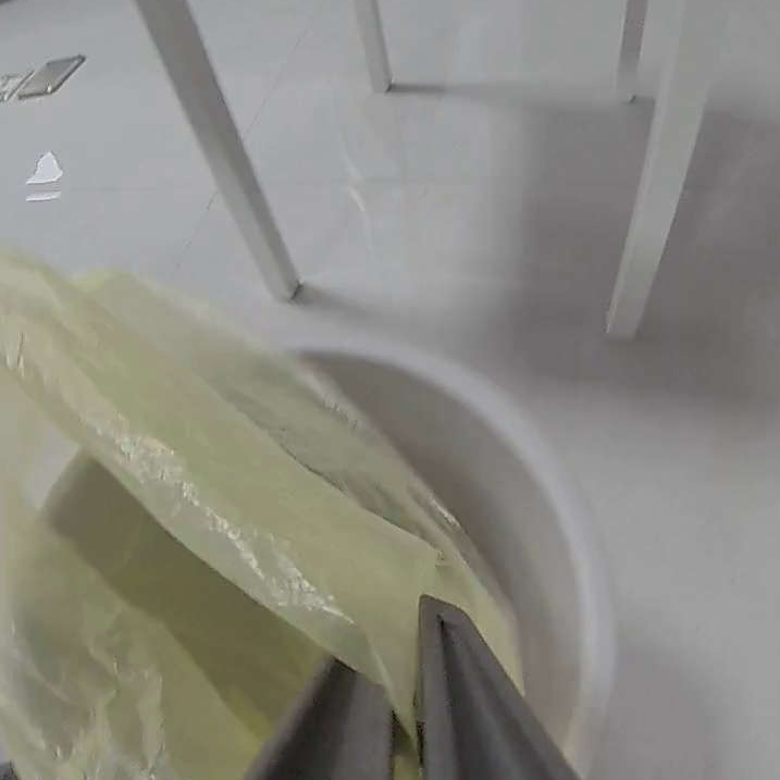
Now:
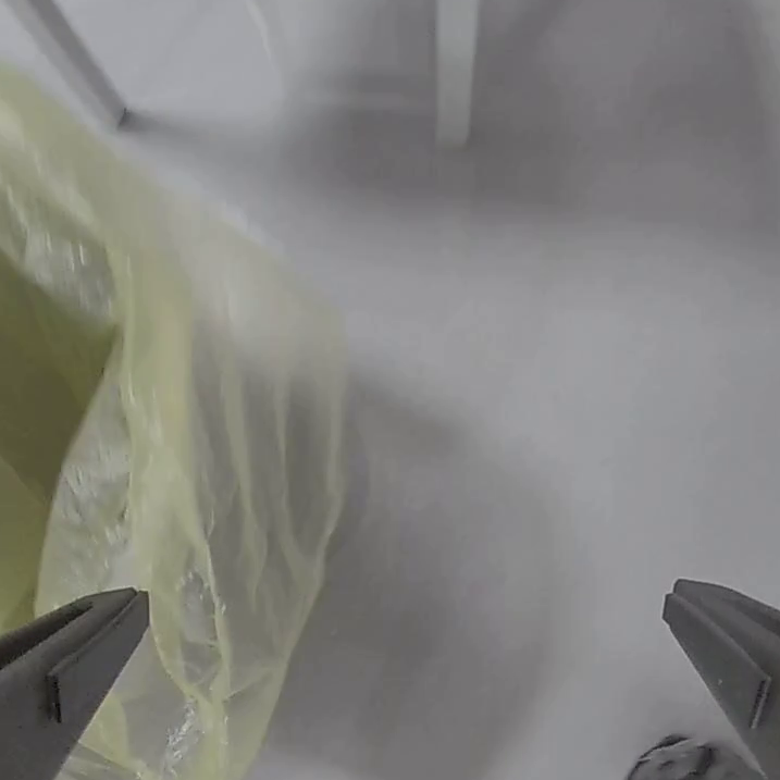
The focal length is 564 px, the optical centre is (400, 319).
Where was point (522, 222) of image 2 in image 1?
[690, 413]
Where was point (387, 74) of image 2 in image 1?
[552, 268]
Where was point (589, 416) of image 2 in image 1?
[762, 599]
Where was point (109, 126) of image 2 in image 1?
[282, 297]
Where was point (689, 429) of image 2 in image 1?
out of view
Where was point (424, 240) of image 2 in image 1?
[600, 430]
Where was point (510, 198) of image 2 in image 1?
[677, 390]
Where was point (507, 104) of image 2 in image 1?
[665, 300]
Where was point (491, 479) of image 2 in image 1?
[672, 663]
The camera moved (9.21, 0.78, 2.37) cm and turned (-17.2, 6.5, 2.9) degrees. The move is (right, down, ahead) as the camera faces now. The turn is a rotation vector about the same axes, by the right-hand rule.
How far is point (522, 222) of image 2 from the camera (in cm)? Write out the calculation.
Same point in image 1: (690, 413)
Lens distortion: too large to triangulate
Depth by eye ≈ 43.3 cm
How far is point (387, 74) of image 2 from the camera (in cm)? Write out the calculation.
Same point in image 1: (552, 268)
Lens distortion: too large to triangulate
Depth by eye ≈ 48.7 cm
